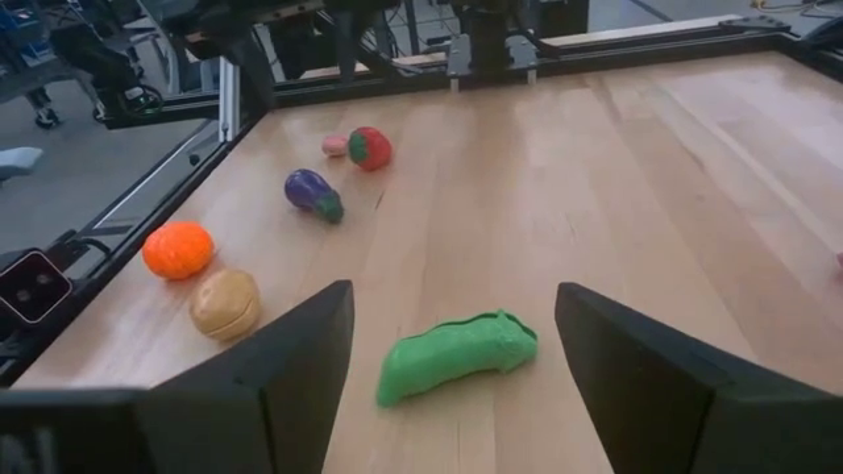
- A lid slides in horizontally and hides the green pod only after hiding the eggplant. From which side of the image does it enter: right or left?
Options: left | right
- left
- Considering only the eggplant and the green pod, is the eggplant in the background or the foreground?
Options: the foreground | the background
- the background
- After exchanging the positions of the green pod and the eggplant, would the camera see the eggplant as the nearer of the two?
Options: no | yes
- yes
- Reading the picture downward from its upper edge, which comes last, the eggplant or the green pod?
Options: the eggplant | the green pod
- the green pod
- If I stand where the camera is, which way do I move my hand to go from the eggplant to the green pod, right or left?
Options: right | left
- right
